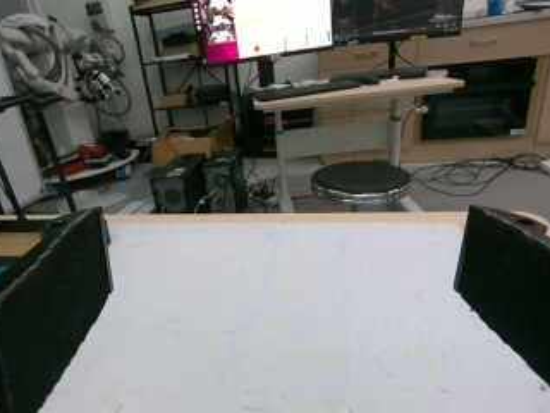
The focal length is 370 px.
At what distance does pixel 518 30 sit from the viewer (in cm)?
218.6

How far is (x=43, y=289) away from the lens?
6.3 cm

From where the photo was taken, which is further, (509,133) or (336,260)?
(509,133)

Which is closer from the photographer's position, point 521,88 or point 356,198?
point 356,198

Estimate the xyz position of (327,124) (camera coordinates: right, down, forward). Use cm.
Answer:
(34.8, -55.3, 257.1)

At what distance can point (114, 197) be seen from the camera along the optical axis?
248.8 centimetres

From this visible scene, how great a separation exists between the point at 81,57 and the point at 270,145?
165.2 cm

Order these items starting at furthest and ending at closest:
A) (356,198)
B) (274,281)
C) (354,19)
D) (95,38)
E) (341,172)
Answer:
(95,38)
(354,19)
(341,172)
(356,198)
(274,281)

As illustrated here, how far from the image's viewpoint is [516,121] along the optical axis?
2.418 m

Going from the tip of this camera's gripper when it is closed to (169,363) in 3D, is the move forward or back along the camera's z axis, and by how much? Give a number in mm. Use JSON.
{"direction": "forward", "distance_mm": 159}

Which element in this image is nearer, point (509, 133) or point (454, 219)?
point (454, 219)

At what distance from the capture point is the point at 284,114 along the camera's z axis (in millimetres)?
2731

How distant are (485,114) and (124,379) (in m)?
2.678

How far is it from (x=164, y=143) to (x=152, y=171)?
1.364ft

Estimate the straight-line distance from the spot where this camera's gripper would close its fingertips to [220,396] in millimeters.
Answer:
180

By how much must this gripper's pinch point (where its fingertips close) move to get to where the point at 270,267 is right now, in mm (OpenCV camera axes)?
(-4, 56, 272)

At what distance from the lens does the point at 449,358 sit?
0.865 feet

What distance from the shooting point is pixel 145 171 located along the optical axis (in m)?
3.005

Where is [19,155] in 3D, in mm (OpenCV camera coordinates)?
(-1612, -321, 2215)

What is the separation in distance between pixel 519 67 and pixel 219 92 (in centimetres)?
199.6

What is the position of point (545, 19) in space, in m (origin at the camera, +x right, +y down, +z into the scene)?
(1.455, -1.010, 2.147)

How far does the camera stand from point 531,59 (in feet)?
7.433

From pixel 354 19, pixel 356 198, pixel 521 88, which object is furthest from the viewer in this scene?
pixel 521 88

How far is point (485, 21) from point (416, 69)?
85.6 cm

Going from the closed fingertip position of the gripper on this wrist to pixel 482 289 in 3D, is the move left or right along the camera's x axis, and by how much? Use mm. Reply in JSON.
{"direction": "right", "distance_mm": 46}

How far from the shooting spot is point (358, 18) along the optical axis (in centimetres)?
170.4

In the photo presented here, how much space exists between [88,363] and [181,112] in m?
3.284
